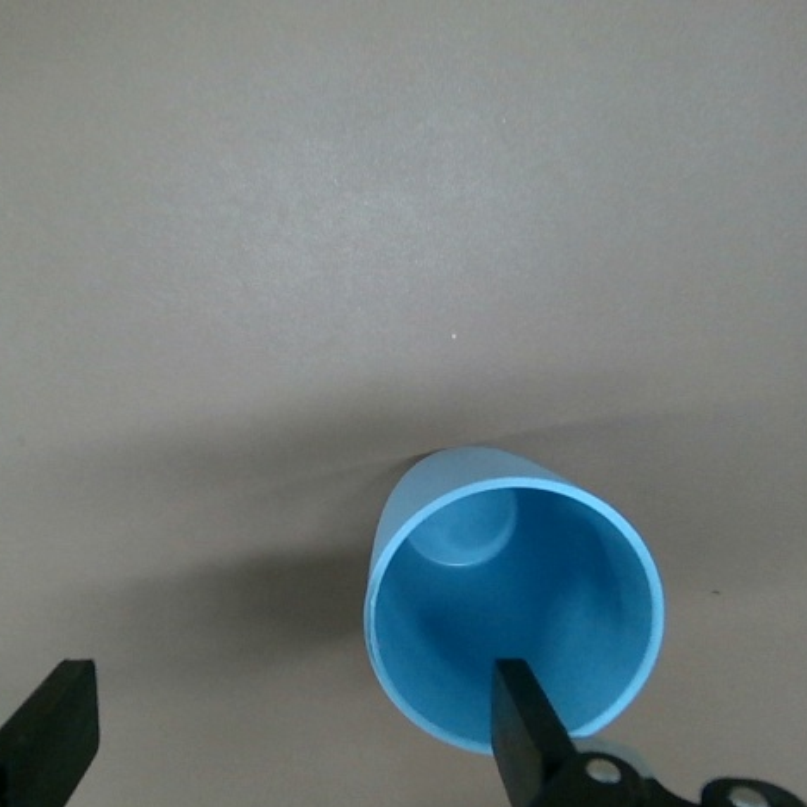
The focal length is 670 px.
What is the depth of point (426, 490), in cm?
20.3
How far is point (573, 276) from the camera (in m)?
0.259
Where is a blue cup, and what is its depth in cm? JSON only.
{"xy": [499, 561], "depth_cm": 27.5}
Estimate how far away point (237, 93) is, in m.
0.250
